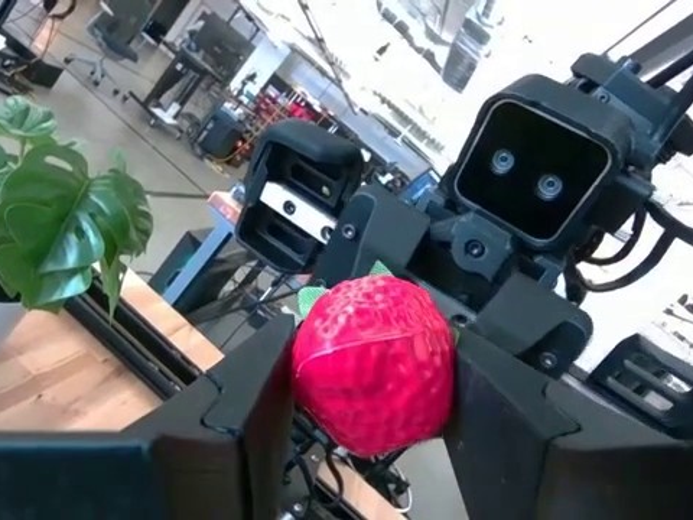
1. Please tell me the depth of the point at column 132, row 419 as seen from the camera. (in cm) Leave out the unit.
47.1
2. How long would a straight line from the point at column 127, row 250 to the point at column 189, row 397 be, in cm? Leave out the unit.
32.7
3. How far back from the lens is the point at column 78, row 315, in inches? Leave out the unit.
21.1
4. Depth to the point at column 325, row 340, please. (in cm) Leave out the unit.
8.6
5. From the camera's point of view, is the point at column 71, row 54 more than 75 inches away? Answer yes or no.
yes
